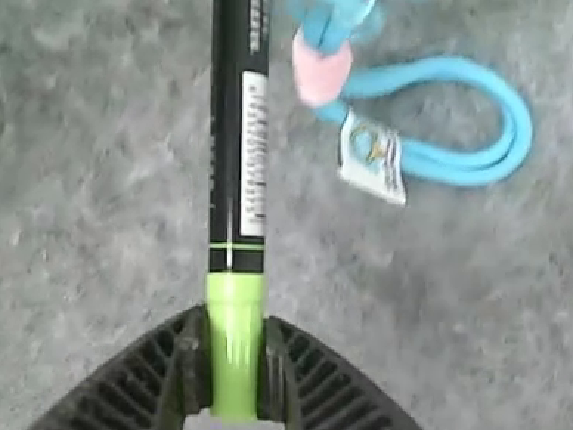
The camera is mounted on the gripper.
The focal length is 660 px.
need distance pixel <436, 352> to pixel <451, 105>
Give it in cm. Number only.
9.2

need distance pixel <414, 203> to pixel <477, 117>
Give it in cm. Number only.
4.2

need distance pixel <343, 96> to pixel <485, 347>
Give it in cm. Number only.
10.7

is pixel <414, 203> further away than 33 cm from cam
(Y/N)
N

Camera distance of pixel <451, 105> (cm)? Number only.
25.1

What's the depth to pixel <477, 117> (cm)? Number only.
25.3

